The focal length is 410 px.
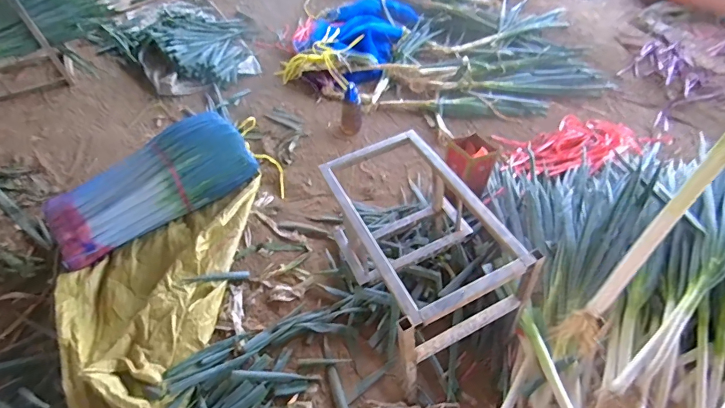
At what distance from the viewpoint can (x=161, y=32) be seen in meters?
2.113

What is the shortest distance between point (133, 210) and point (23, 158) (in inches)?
28.53

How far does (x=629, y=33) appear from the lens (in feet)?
6.829

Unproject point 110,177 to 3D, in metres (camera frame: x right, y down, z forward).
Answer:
(-0.838, -0.090, 1.411)

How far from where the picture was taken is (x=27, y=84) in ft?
6.705

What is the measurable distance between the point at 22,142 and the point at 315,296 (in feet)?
4.845

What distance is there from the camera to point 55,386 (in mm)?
1178

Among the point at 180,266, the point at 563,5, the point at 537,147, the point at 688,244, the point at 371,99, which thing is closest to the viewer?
the point at 688,244

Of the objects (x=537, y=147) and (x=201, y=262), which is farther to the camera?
(x=537, y=147)

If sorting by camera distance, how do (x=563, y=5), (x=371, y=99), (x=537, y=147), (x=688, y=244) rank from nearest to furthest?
(x=688, y=244) → (x=537, y=147) → (x=371, y=99) → (x=563, y=5)

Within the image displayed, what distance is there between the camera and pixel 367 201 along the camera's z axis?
1617 millimetres

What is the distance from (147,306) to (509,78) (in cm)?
184.8

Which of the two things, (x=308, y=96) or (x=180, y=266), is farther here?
(x=308, y=96)

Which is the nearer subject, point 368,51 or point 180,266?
point 180,266

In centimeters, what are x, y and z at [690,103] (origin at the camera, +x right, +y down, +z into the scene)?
(151.9, -46.4, 184.0)

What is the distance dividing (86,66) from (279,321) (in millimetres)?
1673

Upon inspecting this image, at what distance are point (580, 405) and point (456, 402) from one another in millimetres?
315

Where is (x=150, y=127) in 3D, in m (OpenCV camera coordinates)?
(-0.960, -0.346, 1.908)

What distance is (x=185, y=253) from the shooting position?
137.8 centimetres

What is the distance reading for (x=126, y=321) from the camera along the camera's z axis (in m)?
1.298

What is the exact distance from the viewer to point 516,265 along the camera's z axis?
868mm

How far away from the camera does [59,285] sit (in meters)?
1.340

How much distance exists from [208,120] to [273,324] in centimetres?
73.0
